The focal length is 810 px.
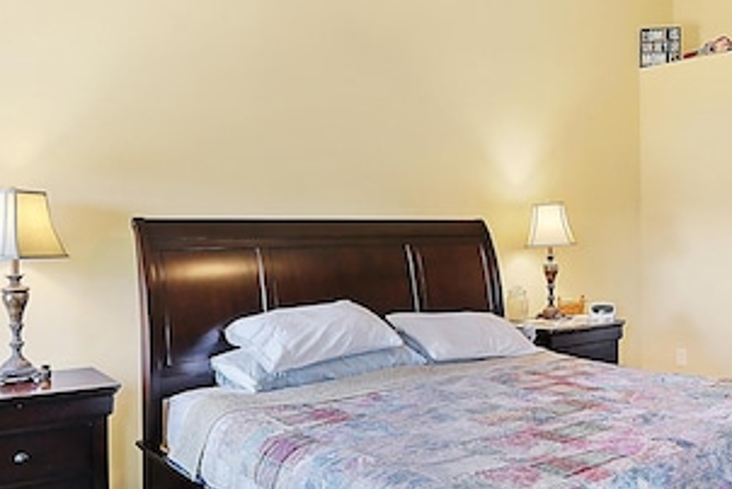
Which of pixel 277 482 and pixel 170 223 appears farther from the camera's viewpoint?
pixel 170 223

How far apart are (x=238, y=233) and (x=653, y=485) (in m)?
2.49

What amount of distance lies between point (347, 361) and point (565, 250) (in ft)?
7.90

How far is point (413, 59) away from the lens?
4754mm

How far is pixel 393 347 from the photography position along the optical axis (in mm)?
3855

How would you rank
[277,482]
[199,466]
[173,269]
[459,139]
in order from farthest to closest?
[459,139] → [173,269] → [199,466] → [277,482]

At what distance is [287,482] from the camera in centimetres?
255

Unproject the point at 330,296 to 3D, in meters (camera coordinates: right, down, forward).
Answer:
(-0.16, 0.27, 4.21)

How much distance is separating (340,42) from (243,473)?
2.55m

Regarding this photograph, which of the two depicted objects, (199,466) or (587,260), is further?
(587,260)

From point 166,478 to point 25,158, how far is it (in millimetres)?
1524

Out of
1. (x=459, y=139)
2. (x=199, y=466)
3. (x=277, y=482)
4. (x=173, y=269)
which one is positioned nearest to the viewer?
(x=277, y=482)

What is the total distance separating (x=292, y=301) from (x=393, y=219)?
89 cm

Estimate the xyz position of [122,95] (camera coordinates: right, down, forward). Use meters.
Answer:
(-1.12, -0.70, 3.96)

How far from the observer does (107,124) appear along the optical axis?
3.93 metres

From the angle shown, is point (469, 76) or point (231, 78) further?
point (469, 76)

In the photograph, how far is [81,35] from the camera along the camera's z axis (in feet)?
12.7

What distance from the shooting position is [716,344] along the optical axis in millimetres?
5534

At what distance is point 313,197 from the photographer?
4.42m

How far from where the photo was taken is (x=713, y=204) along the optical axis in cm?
555

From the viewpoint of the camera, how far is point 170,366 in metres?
3.76

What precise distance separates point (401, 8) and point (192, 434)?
2.69 m

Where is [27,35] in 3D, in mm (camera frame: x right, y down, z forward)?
(-1460, -924, 3770)
